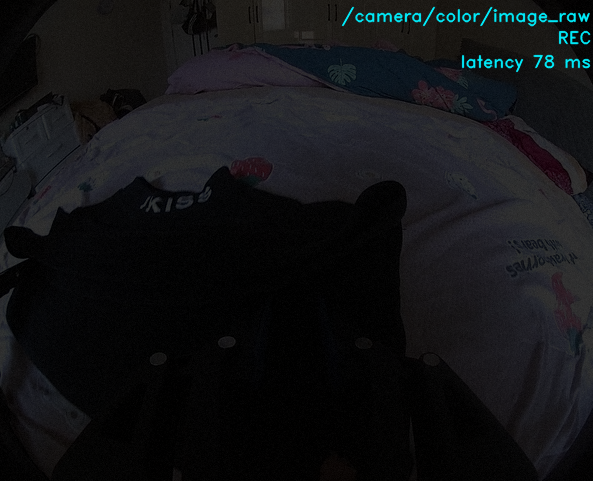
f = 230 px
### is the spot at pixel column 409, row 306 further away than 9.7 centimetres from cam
yep

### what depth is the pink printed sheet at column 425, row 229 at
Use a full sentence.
The pink printed sheet at column 425, row 229 has a depth from the camera of 19.0 centimetres.

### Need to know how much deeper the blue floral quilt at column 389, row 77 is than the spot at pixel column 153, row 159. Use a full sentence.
Taking the spot at pixel column 153, row 159 as the reference, the blue floral quilt at column 389, row 77 is farther away by 30.7 centimetres.

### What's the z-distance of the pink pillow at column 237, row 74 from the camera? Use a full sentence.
The image puts the pink pillow at column 237, row 74 at a depth of 79.3 centimetres.

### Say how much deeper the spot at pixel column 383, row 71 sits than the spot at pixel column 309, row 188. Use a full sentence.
Compared with the spot at pixel column 309, row 188, the spot at pixel column 383, row 71 is farther from the lens by 37.2 centimetres.

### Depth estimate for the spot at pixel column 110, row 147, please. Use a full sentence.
The estimated depth of the spot at pixel column 110, row 147 from the camera is 38.8 centimetres.

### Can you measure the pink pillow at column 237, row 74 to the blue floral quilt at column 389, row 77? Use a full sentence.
The actual distance between the pink pillow at column 237, row 74 and the blue floral quilt at column 389, row 77 is close to 65.0 centimetres.

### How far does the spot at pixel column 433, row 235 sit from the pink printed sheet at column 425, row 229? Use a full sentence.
As the crow flies, the pink printed sheet at column 425, row 229 to the spot at pixel column 433, row 235 is 0.9 centimetres.

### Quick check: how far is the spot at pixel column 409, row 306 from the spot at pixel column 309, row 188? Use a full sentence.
distance from the spot at pixel column 409, row 306 to the spot at pixel column 309, row 188 is roughly 15.6 centimetres

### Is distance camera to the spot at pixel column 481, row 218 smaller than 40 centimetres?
yep

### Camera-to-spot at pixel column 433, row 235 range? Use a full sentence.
In this image, the depth of the spot at pixel column 433, row 235 is roughly 18.6 centimetres.

